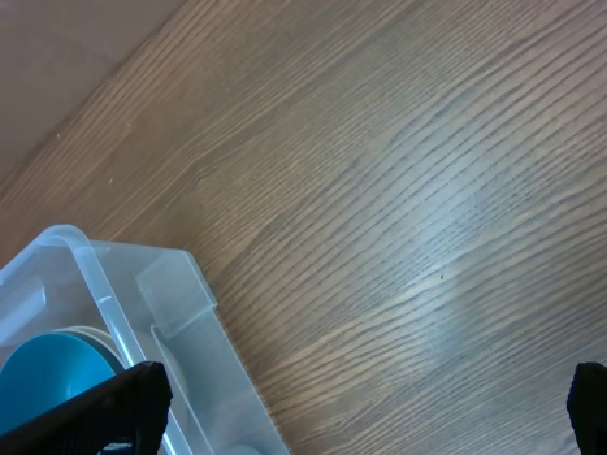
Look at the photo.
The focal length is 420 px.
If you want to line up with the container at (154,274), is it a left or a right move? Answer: left
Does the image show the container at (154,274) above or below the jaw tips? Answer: above
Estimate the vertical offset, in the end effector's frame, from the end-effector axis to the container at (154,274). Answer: 5.7 inches down
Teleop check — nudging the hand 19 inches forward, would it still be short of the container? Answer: no
